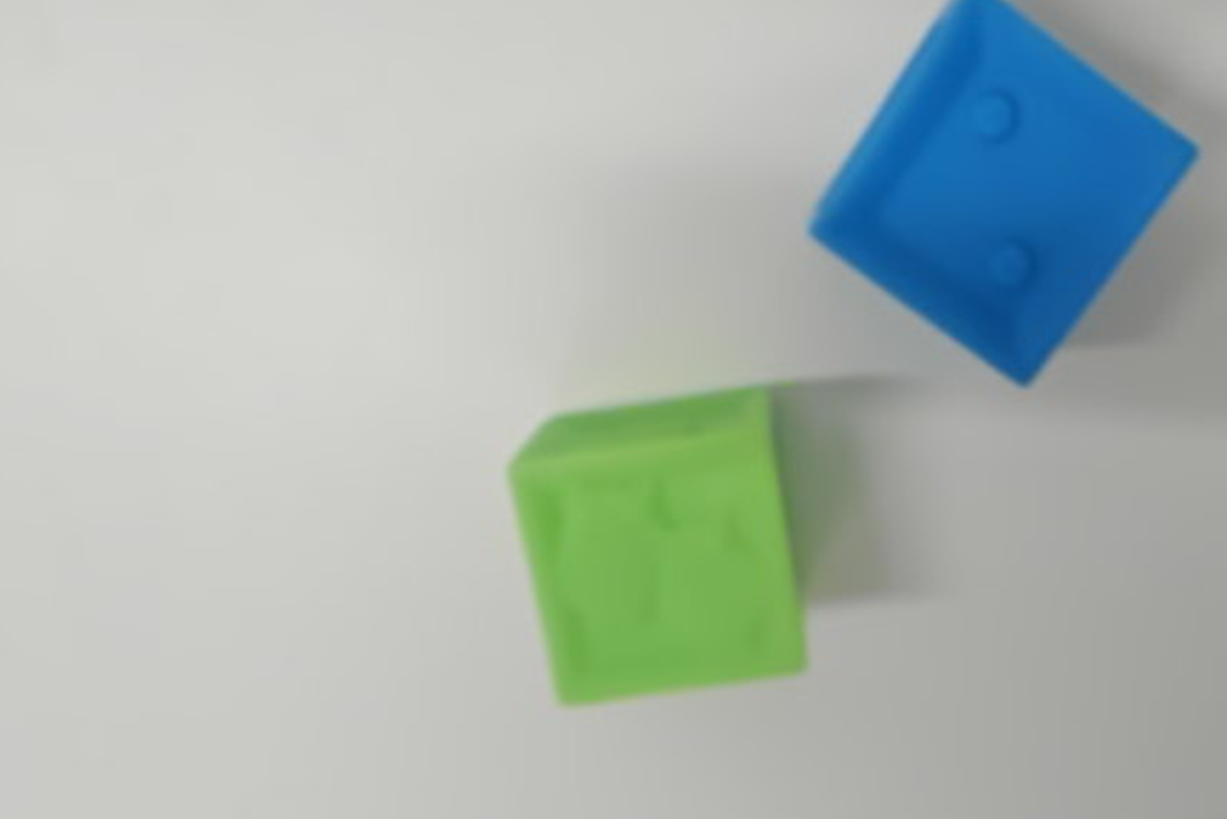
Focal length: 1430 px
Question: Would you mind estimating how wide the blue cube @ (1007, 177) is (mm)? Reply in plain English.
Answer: A grasp on the blue cube @ (1007, 177) requires a jaw opening of about 54 millimeters.

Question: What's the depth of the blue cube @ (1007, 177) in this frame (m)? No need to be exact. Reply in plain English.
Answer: The camera sees the blue cube @ (1007, 177) at a depth of 0.28 meters.

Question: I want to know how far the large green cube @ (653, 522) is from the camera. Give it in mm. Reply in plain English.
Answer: Along the camera's viewing axis, the large green cube @ (653, 522) is 295 millimeters out.

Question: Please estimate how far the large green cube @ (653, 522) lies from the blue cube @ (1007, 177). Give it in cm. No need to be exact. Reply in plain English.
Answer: Between the large green cube @ (653, 522) and the blue cube @ (1007, 177), the distance is 10 centimeters.

